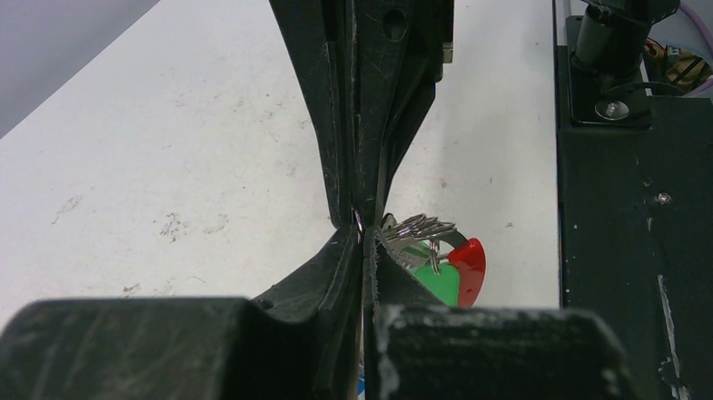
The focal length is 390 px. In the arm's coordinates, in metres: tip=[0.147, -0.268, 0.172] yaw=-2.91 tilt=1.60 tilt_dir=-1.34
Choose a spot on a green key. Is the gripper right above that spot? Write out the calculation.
Green key: pixel (443, 282)
Where the gripper would land: (402, 364)
Offset right in the picture ≈ 0.030 m
Offset up in the picture ≈ 0.003 m
Picture right, in the arm's axes = (cos(yaw), sin(yaw)) = (cos(-2.91), sin(-2.91)) = (-0.973, -0.230)
Picture up, in the arm's axes = (-sin(yaw), cos(yaw)) = (0.230, -0.973)
Move = offset right × picture right + offset up × picture up = 0.030 × (-0.973, -0.230) + 0.003 × (0.230, -0.973) = (-0.028, -0.010) m
Target = tip + move = (0.147, -0.268) + (-0.028, -0.010) = (0.119, -0.278) m
Distance to move = √((-0.028)² + (-0.010)²) = 0.030 m
Lined up (within 0.02 m)? 0.030 ≥ 0.02, so no
